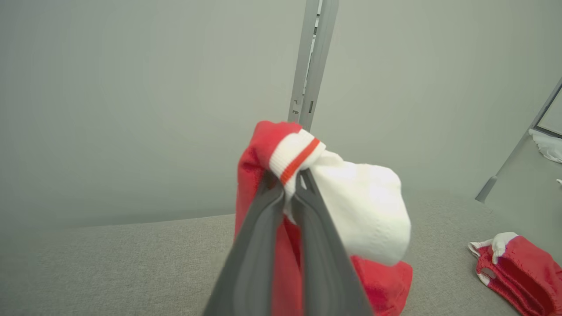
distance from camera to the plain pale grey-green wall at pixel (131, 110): 47.6cm
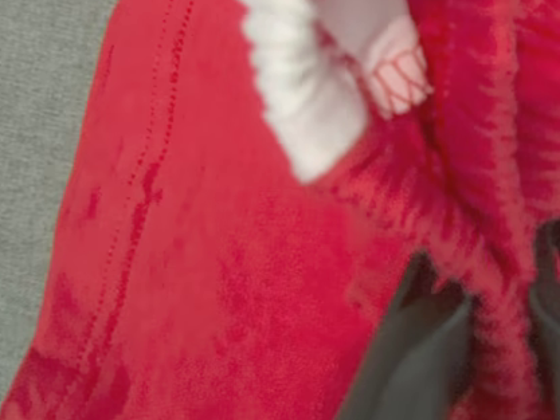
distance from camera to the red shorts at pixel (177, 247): 19.6cm
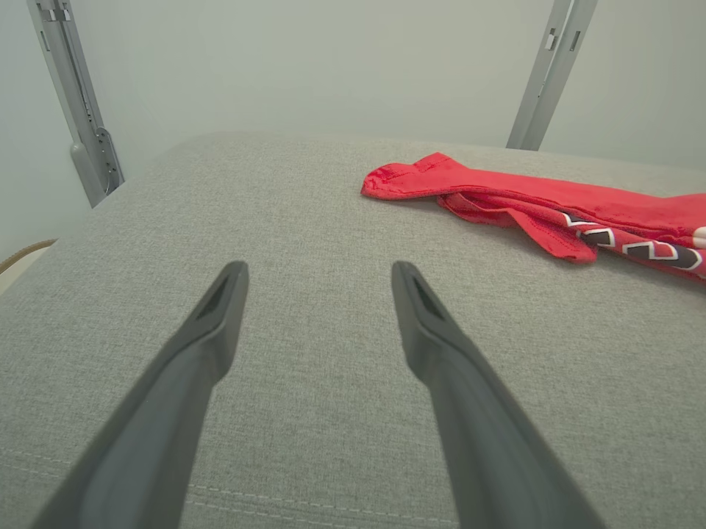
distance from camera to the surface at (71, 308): 23.0cm
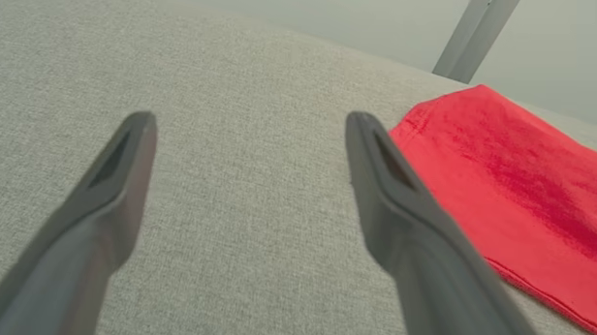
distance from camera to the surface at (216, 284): 24.4cm
